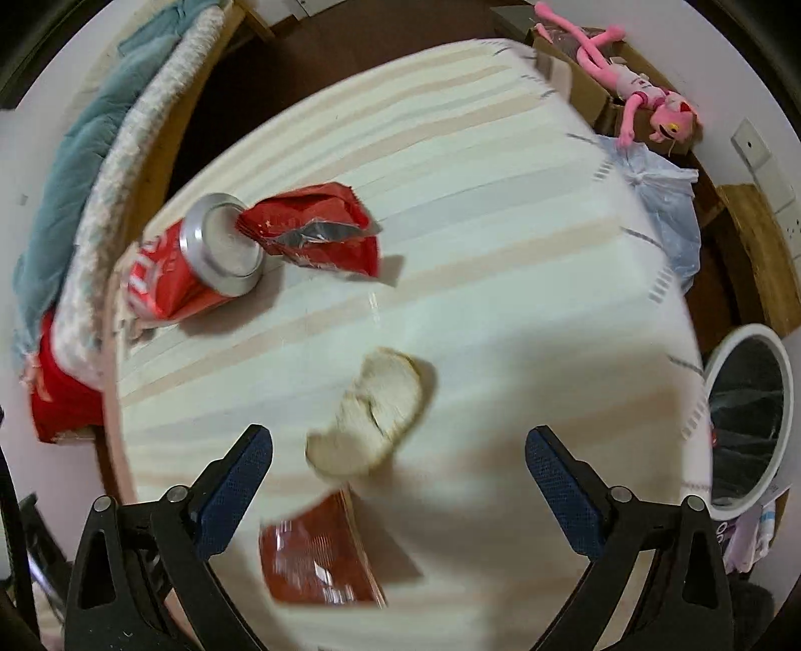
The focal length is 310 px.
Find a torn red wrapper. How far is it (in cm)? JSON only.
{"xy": [315, 230], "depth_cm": 12.9}
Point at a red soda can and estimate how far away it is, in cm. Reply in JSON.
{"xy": [185, 271], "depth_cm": 13.3}
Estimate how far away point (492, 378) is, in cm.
13.1
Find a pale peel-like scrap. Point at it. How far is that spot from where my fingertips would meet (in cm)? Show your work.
Where the fingertips would meet: pixel (401, 426), depth ≈ 12.9 cm
Pale peel-like scrap: pixel (375, 411), depth ≈ 14.3 cm
Forward = object depth − fingertip depth = 14.3 − 12.9 = 1.4 cm
Right of the fingertips ≈ -1.2 cm
Down from the fingertips ≈ -0.3 cm
Straight-line distance = √(forward² + right² + down²) = √(1.4² + (-1.2)² + (-0.3)²) = 1.9 cm
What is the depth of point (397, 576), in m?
0.132
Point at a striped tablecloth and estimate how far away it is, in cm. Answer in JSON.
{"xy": [500, 280], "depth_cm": 13.4}
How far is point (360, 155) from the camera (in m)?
0.166
